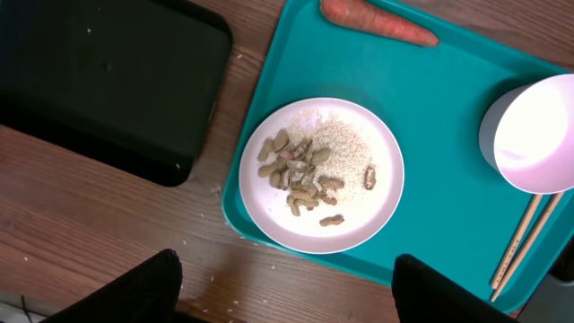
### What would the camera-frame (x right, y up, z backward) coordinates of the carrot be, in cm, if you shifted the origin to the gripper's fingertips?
(6.2, 17.6, -18.3)

